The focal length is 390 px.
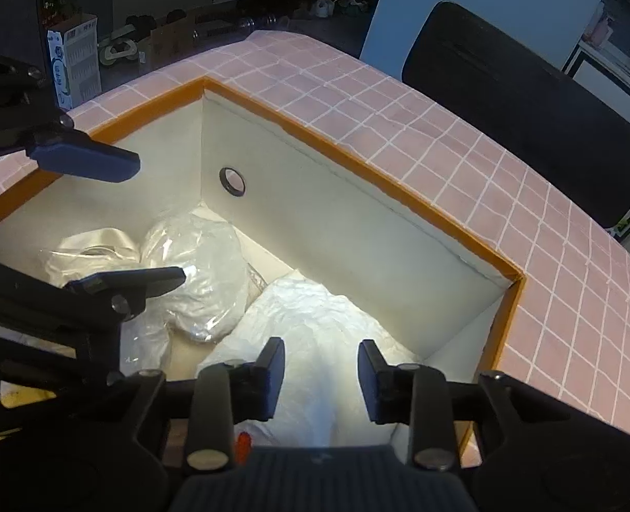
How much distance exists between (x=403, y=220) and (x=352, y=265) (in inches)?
1.99

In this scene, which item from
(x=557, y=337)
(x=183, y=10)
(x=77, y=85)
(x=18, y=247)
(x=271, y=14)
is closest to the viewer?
(x=18, y=247)

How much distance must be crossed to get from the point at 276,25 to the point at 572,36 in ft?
5.63

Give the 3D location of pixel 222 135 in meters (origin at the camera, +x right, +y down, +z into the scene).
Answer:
(-0.057, -0.073, 0.225)

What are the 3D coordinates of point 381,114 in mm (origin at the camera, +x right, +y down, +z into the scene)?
(77, -167, 431)

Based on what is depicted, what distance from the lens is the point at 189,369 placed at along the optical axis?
0.21 meters

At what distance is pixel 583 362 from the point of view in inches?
11.26

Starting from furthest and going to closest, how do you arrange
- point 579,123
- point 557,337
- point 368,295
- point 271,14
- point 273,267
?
point 271,14
point 579,123
point 557,337
point 273,267
point 368,295

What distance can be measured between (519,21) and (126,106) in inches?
63.37

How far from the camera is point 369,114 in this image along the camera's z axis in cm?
42.4

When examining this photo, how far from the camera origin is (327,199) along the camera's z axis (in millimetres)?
206

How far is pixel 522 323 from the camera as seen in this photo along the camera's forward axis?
298mm

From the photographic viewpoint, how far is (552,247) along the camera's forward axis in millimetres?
364

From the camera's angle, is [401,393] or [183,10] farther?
[183,10]

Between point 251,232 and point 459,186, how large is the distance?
23.4 cm

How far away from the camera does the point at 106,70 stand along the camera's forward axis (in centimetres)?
151.6

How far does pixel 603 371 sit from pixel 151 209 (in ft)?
1.35

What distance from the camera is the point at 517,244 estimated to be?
35.4 cm

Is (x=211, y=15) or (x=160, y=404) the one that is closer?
(x=160, y=404)

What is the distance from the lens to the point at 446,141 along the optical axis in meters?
0.43

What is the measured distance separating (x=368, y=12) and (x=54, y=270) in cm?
327.2

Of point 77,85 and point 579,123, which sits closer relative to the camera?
point 579,123

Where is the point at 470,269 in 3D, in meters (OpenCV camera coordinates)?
(0.075, 0.007, 0.177)
